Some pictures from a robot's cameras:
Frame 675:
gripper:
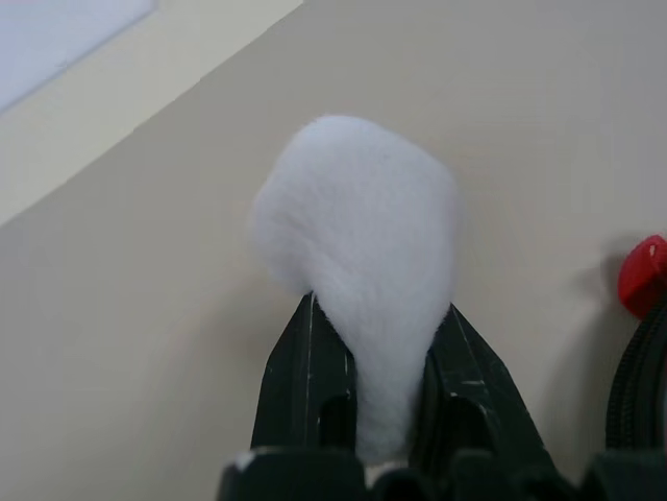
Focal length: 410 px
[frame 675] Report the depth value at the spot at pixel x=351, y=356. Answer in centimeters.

About 6.5 cm.

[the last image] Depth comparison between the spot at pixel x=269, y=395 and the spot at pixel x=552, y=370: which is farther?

The spot at pixel x=552, y=370.

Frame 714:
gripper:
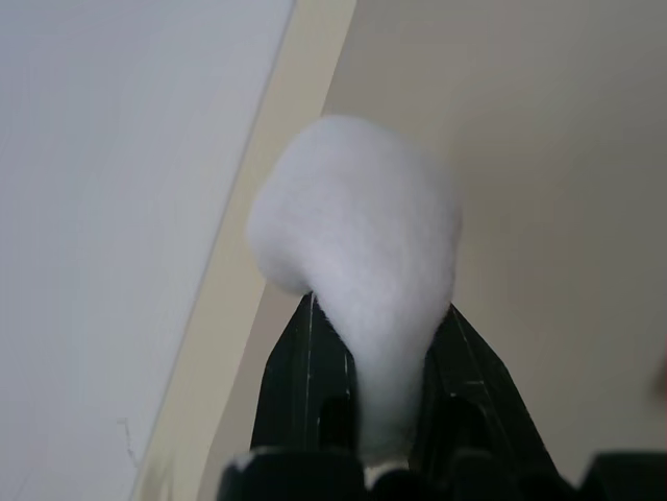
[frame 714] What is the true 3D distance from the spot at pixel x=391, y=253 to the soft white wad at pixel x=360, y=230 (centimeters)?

About 0.6 cm.

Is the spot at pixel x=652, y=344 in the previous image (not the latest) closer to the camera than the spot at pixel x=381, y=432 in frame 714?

Nope.

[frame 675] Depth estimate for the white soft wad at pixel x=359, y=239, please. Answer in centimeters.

About 6.9 cm.

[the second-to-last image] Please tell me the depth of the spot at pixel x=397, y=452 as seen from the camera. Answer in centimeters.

About 6.8 cm.

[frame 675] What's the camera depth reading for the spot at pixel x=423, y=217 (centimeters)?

About 7.1 cm.

